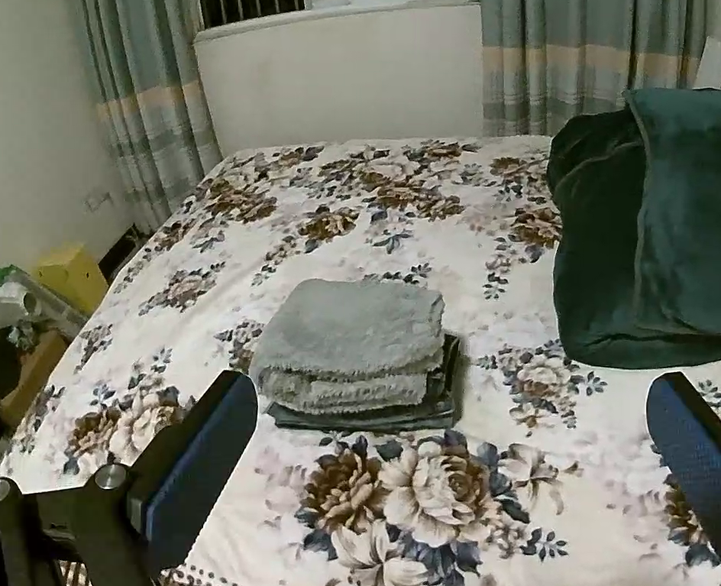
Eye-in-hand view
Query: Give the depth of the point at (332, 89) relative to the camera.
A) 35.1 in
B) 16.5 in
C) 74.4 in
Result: C) 74.4 in
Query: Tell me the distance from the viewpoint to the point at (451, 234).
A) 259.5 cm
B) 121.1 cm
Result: B) 121.1 cm
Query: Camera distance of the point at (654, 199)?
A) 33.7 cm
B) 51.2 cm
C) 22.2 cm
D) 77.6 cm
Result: D) 77.6 cm
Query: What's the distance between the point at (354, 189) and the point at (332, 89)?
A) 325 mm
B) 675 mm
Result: B) 675 mm
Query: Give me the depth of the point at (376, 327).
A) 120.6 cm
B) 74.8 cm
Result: B) 74.8 cm
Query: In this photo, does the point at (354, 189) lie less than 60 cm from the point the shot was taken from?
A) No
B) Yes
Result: A) No
